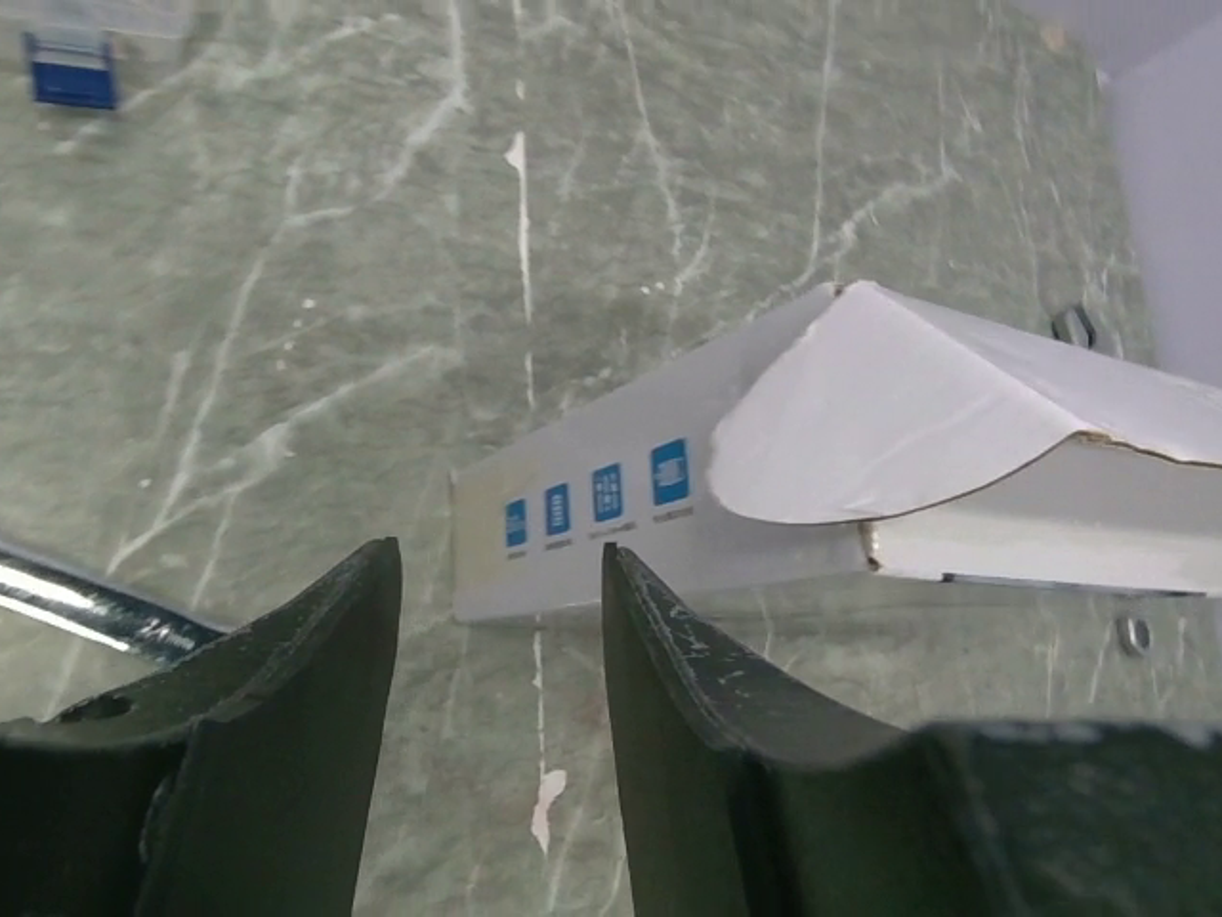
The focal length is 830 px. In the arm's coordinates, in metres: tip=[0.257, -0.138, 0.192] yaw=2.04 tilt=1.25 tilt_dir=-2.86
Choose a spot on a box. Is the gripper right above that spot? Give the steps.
Box: pixel (883, 438)
Where the gripper would land: (268, 640)
Error right in the picture ≈ 0.059 m
Error up in the picture ≈ 0.024 m
Picture right, in the arm's axes = (cos(yaw), sin(yaw)) = (cos(2.04), sin(2.04)) = (-0.452, 0.892)
Picture up, in the arm's axes = (-sin(yaw), cos(yaw)) = (-0.892, -0.452)
Move = error right * picture right + error up * picture up = 0.059 * (-0.452, 0.892) + 0.024 * (-0.892, -0.452) = (-0.048, 0.042) m
Target = tip + move = (0.257, -0.138) + (-0.048, 0.042) = (0.209, -0.096) m
Distance to move = sqrt((-0.048)^2 + 0.042^2) = 0.064 m
Lined up (within 0.02 m)? 0.064 >= 0.02, so no
